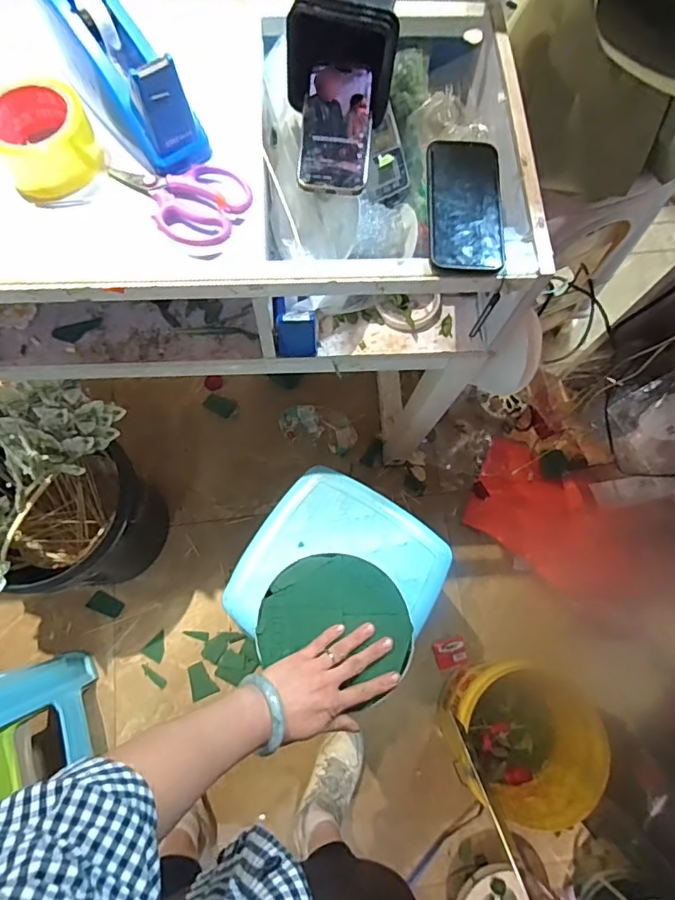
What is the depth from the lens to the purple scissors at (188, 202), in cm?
52.4
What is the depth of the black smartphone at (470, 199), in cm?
53.5
